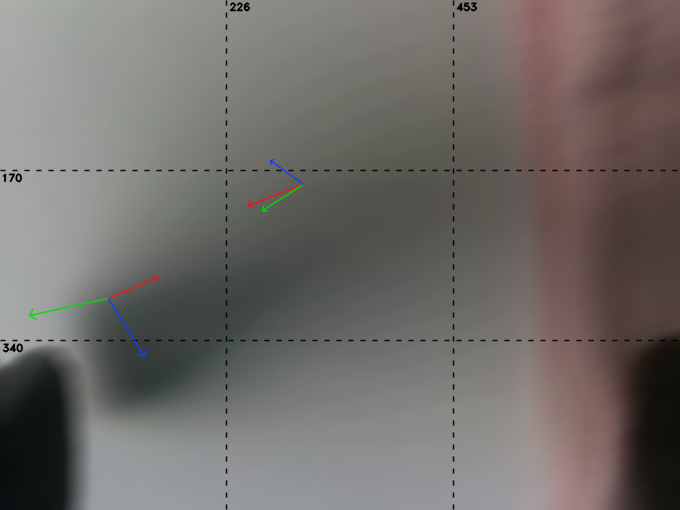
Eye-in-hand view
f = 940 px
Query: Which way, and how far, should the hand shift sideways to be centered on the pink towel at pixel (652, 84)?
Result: 32 mm to the right
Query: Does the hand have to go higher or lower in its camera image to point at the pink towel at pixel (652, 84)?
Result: Up
